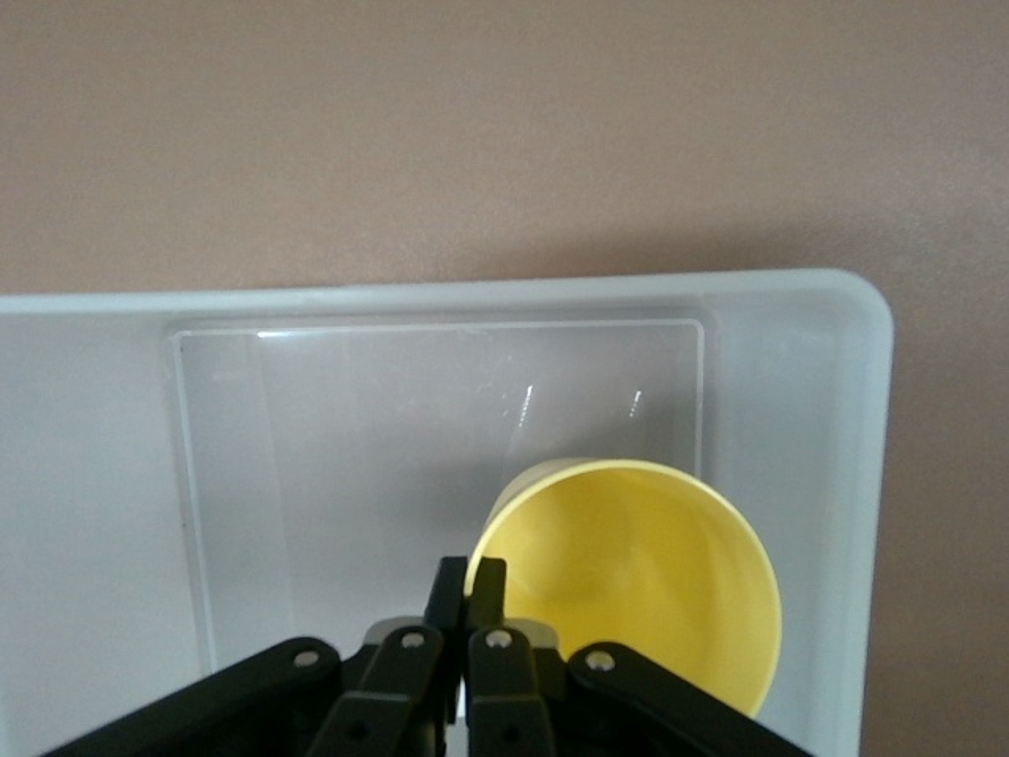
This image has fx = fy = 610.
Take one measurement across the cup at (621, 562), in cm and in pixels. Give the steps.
True size: about 7.6 cm
Edges: (489, 519), (781, 615)
Apparent size = sqrt((781 - 489)^2 + (615 - 519)^2) = 307 px
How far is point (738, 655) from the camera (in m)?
0.161
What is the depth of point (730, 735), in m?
0.091
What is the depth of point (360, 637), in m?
0.262
